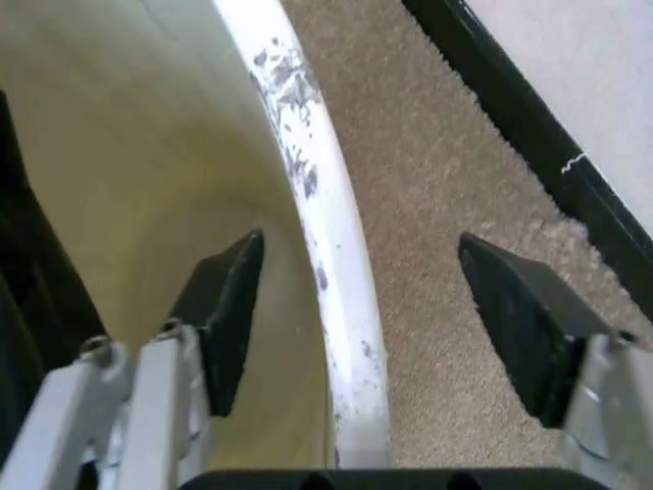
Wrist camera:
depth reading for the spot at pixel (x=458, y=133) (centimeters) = 30
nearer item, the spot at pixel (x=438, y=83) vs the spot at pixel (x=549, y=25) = spot at pixel (x=549, y=25)
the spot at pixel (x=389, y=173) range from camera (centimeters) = 31
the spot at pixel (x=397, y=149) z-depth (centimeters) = 31
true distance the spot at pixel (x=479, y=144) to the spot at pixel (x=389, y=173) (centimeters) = 8
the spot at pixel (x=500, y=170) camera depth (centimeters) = 30
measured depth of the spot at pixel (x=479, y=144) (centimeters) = 30
